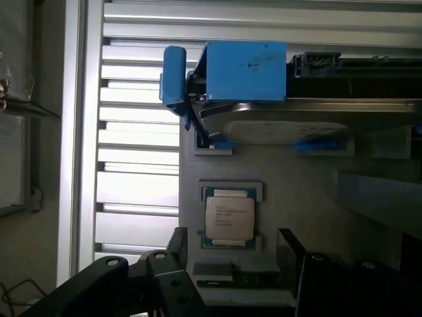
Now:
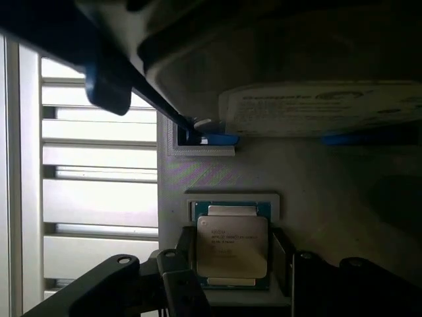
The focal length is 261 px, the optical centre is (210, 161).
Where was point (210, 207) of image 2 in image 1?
[215, 190]
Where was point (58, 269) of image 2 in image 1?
[105, 237]
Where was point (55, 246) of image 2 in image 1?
[103, 219]
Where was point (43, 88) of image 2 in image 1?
[101, 108]
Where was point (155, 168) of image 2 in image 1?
[177, 164]
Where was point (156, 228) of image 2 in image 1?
[177, 207]
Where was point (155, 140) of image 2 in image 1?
[177, 145]
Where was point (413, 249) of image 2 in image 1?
[354, 222]
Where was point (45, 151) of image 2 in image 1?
[100, 152]
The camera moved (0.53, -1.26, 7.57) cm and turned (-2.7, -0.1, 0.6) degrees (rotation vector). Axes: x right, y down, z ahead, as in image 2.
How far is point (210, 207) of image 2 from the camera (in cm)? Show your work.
Same point in image 1: (215, 190)
Lens distortion: small
Without the rotation = (215, 190) rotated by (2.7, 0.1, -0.6) degrees = (216, 178)
Shift in y = 178 - 207 = -29 px
Pixels from centre = 178 - 161 = 17 px
Depth = (focal length * move down - pixels from centre * move ahead) / shift = (261 * (-1.26) - 17 * 7.57) / (-29) = (-328.86 - 128.69) / (-29) = -457.55 / (-29) = 15.8 cm
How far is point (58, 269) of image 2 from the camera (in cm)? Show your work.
Same point in image 1: (105, 237)
Lens distortion: small
Without the rotation = (105, 237) rotated by (2.7, 0.1, -0.6) degrees = (108, 225)
Shift in x = 108 - 58 = 50 px
Pixels from centre = 108 - 210 = -102 px
Depth = (focal length * move right - pixels from centre * move ahead) / shift = (261 * 0.53 - (-102) * 7.57) / 50 = (138.33 - (-772.14)) / 50 = 910.47 / 50 = 18.2 cm
